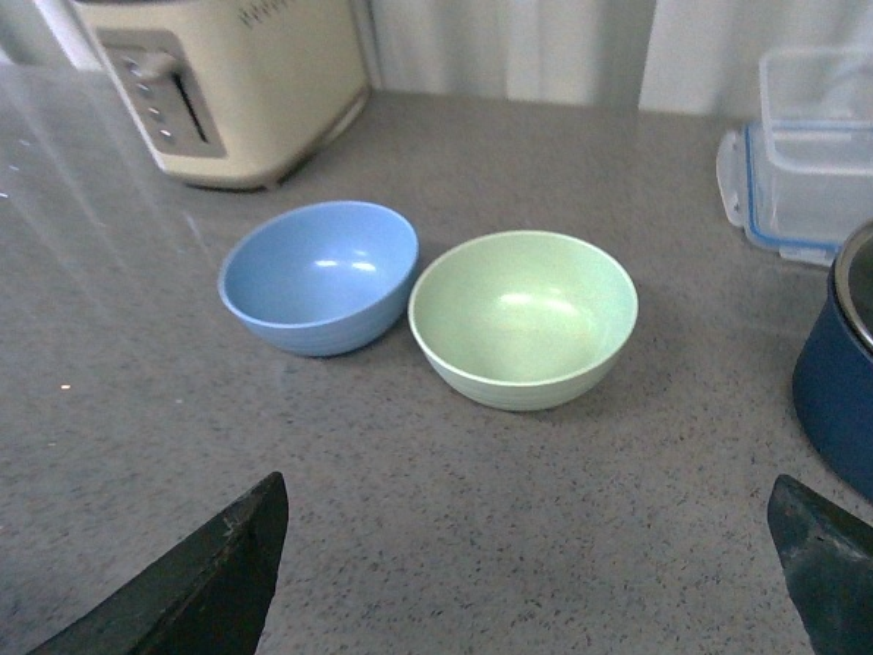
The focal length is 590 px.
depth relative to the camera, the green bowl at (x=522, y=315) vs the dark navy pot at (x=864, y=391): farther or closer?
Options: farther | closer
farther
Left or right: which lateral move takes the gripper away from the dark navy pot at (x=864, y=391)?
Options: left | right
left
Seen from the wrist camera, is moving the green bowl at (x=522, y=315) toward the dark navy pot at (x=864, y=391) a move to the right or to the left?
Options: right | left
right
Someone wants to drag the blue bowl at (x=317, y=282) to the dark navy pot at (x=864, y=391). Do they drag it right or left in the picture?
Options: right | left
right
